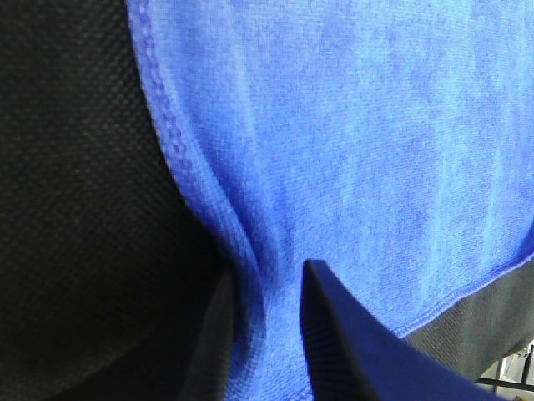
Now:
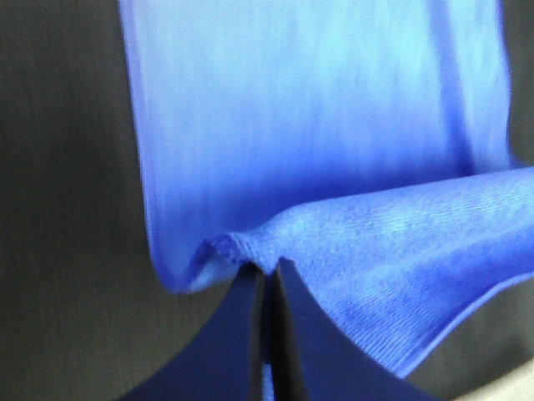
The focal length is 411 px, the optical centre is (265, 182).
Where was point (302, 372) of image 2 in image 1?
on the gripper
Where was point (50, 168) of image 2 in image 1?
out of view
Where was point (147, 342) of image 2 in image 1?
out of view
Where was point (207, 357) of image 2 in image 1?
on the gripper
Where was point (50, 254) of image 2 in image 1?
out of view
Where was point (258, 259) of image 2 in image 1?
moved
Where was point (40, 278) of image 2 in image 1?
out of view
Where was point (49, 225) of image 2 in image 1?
out of view
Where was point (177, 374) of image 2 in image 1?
on the gripper
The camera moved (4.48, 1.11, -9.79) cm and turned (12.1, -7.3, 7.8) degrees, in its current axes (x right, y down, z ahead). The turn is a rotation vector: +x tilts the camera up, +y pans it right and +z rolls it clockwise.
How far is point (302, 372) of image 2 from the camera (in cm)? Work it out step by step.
Same point in image 1: it moves with the camera, so can't triangulate
Depth ≈ 6.6 cm
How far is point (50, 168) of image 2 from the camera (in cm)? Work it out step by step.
Same point in image 1: out of view, so can't triangulate
Depth ≈ 17.4 cm
